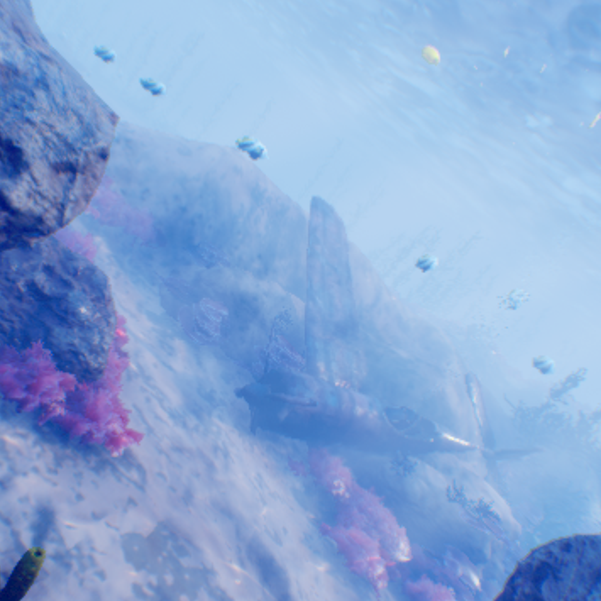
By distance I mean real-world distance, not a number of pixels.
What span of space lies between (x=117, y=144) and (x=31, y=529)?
13.2 meters

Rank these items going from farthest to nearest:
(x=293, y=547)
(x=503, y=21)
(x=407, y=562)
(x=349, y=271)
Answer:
(x=503, y=21) > (x=349, y=271) > (x=407, y=562) > (x=293, y=547)

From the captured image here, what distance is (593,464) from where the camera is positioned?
2136 centimetres

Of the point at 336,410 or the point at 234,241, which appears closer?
the point at 336,410

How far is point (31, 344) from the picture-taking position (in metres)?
6.59

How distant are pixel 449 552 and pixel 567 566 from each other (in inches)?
253

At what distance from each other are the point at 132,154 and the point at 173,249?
328cm

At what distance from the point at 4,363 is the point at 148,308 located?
22.1ft

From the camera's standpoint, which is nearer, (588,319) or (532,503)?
(532,503)

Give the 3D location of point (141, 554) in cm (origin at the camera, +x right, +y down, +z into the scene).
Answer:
(-175, 278, 571)

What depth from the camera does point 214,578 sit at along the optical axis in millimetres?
6276

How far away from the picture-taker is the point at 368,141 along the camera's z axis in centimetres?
7191

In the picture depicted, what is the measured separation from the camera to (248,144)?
1189 centimetres

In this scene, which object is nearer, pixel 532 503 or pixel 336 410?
pixel 336 410

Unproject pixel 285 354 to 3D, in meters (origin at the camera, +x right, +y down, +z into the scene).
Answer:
(-0.42, 1.38, 13.46)

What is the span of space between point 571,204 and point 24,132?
35627 mm

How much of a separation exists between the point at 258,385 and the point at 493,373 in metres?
25.2

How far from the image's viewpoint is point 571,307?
8066 centimetres

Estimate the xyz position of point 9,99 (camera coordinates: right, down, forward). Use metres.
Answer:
(-2.91, -1.99, 5.30)

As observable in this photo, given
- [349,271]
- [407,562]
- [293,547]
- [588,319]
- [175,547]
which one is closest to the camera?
[175,547]

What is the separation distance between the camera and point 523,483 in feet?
65.0

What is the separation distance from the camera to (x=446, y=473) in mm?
14251

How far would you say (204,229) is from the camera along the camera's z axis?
16.2 m
